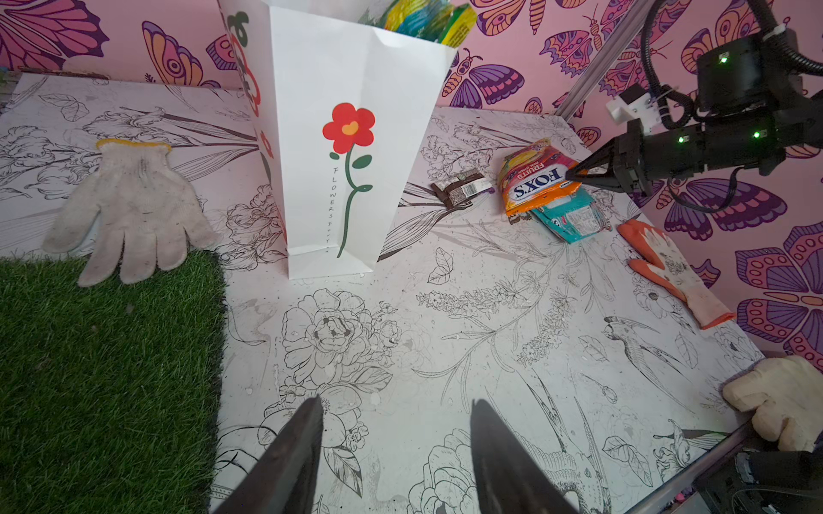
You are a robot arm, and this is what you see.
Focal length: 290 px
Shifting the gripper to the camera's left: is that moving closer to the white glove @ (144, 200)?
yes

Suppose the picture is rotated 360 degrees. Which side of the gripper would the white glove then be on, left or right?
left

